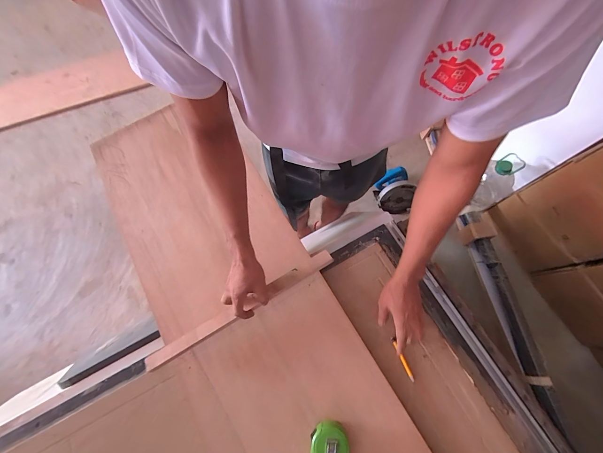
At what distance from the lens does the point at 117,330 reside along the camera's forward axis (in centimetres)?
130.1

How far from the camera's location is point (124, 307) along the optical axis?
1342 mm

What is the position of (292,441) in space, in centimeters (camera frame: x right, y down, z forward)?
(-1.9, 43.6, 53.6)

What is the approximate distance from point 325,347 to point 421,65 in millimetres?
552

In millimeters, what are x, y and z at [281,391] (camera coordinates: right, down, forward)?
(-43, 350, 561)

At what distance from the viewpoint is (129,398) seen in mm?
598

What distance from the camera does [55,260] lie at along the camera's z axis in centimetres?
140.7

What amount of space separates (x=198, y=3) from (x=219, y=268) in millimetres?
557

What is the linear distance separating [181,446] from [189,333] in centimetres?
23.3

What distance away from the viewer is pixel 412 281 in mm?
522

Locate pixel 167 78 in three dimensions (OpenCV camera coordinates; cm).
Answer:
(-14.7, -16.3, 29.1)

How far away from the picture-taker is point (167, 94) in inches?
71.27

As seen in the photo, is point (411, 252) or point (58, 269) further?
point (58, 269)

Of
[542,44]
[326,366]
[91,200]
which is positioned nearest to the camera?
[542,44]

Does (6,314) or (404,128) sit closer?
(404,128)

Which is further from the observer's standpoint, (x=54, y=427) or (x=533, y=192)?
(x=533, y=192)

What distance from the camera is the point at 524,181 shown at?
116.5cm

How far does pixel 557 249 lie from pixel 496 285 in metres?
0.276

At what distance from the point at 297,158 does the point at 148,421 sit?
2.216 feet

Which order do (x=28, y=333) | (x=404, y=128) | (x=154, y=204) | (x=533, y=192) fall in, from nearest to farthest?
(x=404, y=128), (x=154, y=204), (x=533, y=192), (x=28, y=333)

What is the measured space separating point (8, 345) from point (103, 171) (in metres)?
1.249

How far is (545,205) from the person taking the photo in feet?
3.295

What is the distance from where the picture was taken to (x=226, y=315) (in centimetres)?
57.2
